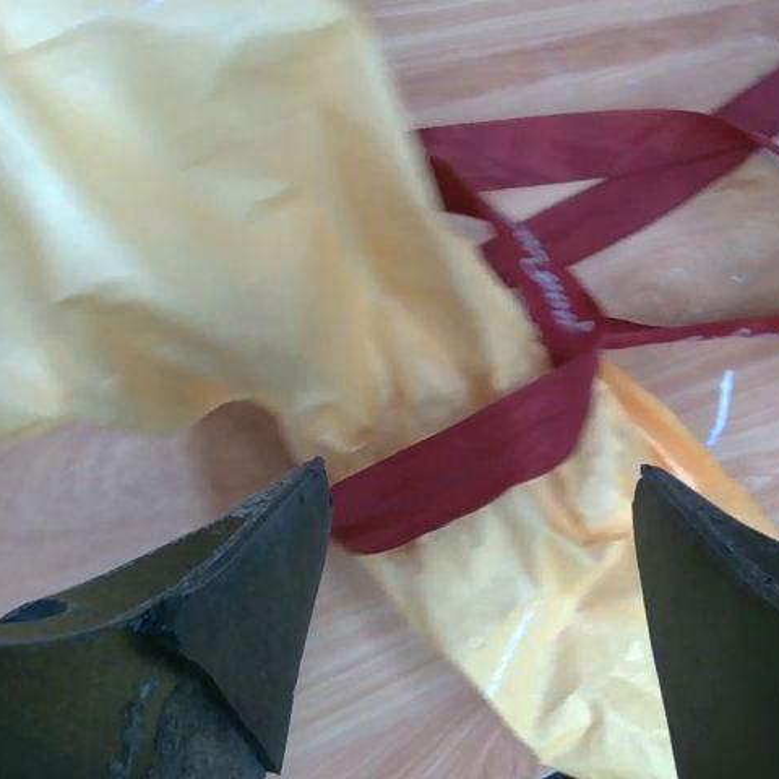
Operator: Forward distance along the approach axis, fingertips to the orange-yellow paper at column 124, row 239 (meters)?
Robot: About 0.020m.
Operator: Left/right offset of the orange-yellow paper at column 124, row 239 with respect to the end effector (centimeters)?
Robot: About 6.4cm left, I think.
